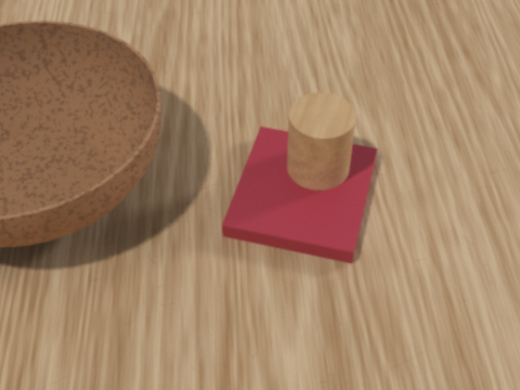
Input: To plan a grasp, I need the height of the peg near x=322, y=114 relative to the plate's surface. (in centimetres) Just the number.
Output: 4
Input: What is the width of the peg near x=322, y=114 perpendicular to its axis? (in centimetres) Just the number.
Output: 4
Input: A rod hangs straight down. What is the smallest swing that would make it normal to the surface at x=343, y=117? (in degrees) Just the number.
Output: 0
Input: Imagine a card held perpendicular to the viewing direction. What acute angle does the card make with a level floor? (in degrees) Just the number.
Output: 41
